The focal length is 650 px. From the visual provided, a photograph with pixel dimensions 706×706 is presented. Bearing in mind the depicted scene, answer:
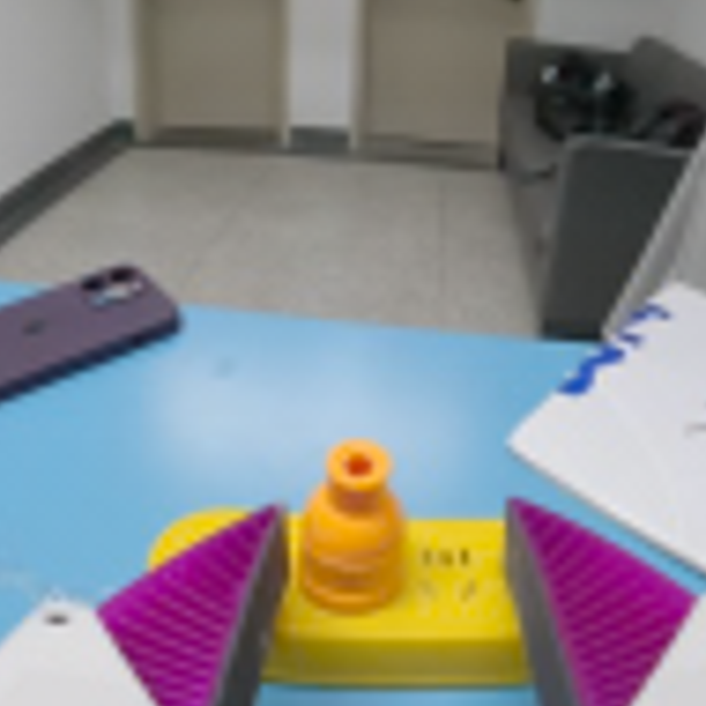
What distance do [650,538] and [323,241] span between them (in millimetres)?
2244

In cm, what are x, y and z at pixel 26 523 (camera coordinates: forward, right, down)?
(25.4, -14.3, 8.0)

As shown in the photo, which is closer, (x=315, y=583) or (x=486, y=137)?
(x=315, y=583)

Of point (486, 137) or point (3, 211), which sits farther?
point (486, 137)

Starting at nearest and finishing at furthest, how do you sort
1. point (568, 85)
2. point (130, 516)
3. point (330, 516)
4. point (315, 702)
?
point (330, 516) < point (315, 702) < point (130, 516) < point (568, 85)

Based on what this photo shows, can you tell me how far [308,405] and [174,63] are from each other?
11.637ft

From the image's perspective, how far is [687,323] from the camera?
1.276 feet

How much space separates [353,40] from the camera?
10.058 feet

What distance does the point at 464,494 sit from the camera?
285mm

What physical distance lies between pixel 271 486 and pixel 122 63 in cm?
358.1

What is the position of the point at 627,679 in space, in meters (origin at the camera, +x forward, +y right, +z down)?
(0.084, 0.041, 0.052)

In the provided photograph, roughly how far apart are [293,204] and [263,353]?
2432 millimetres

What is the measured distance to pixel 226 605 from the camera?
0.12 metres

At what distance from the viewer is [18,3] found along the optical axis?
7.334ft

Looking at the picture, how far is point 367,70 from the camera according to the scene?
3239mm

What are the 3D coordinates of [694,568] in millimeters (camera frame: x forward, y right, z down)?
(241, 144, 98)

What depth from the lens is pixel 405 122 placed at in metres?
3.38

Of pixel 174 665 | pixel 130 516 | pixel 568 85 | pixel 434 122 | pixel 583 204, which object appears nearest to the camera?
pixel 174 665

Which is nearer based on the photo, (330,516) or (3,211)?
(330,516)

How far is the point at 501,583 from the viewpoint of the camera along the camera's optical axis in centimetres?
20.1

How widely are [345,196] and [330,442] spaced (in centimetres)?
260.0

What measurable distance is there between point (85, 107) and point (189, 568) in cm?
352.1

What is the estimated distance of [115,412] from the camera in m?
0.32
